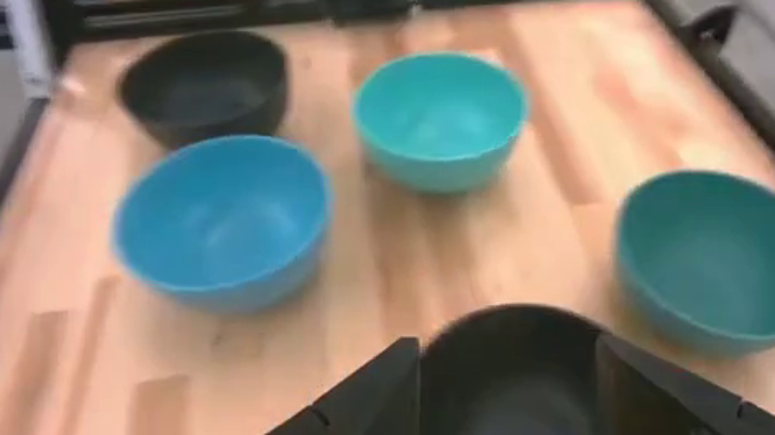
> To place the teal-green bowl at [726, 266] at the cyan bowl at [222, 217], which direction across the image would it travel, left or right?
left
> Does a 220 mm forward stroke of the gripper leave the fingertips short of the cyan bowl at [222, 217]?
yes
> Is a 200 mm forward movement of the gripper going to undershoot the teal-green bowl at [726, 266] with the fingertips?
yes
